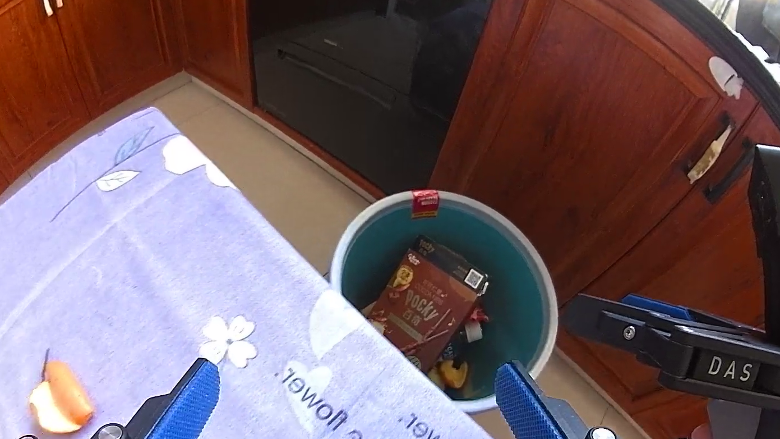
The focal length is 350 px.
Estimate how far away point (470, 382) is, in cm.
43.6
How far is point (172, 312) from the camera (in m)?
0.216
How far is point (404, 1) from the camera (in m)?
0.426
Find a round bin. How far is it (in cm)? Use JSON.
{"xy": [519, 302], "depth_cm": 37.1}
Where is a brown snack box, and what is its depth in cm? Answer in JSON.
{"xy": [435, 287], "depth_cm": 39.0}
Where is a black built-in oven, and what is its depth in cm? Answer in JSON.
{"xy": [369, 6], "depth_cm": 47.1}
